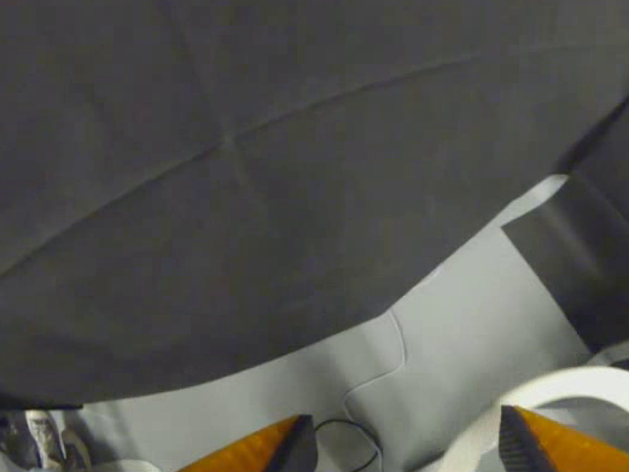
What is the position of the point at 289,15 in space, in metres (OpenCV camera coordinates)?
(-0.031, -0.200, 0.264)

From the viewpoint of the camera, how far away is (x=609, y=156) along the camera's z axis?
3.080 ft

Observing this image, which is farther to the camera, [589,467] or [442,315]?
[442,315]

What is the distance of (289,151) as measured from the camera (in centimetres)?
41.5

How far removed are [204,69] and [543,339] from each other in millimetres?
1278

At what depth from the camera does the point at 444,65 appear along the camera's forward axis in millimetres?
379

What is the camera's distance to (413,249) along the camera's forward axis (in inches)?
32.24

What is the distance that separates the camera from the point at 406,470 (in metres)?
0.869

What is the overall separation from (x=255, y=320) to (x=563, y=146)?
0.792 metres

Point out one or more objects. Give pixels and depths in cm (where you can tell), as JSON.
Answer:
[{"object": "white strap handle", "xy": [597, 390]}, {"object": "light grey floor", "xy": [464, 333], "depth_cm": 109.1}]

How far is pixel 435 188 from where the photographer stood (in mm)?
631

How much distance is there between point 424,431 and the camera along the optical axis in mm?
930

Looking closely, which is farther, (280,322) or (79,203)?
(280,322)

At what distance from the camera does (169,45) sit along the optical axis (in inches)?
9.72

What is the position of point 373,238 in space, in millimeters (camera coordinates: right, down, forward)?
(105, 5, 686)

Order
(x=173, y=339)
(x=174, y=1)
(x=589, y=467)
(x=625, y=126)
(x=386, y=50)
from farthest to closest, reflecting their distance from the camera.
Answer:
1. (x=625, y=126)
2. (x=173, y=339)
3. (x=386, y=50)
4. (x=174, y=1)
5. (x=589, y=467)

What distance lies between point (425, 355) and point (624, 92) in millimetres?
967

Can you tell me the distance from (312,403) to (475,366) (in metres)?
0.506
